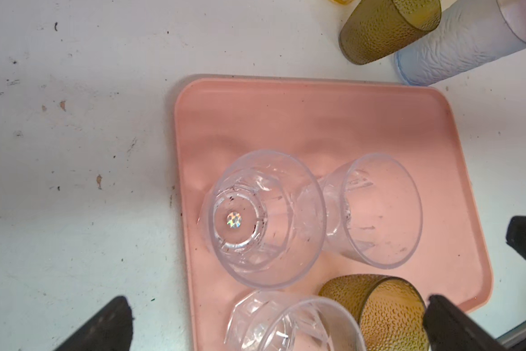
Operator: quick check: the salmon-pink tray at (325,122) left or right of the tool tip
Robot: right
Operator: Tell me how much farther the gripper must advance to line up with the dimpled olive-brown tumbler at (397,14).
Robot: ~10.3 inches
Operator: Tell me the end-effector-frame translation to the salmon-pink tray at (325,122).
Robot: right by 2.1 inches / down by 1.9 inches / forward by 10.0 inches
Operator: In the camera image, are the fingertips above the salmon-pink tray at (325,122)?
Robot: no
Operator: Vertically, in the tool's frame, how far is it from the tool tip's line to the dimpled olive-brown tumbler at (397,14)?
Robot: up by 2.3 inches
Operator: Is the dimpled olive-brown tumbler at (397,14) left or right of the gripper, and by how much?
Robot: right by 4.7 inches
